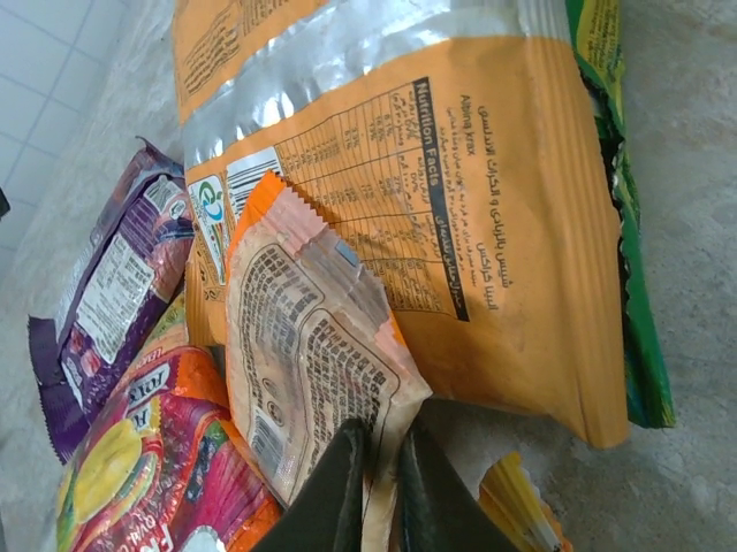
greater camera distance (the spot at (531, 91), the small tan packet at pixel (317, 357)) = The small tan packet at pixel (317, 357)
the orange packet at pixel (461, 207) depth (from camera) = 8 cm
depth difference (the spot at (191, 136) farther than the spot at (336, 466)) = 8 cm
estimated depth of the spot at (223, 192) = 15 cm
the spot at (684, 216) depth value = 11 cm
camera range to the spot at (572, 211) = 8 cm
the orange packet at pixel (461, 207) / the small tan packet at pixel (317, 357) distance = 5 cm
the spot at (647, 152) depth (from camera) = 12 cm
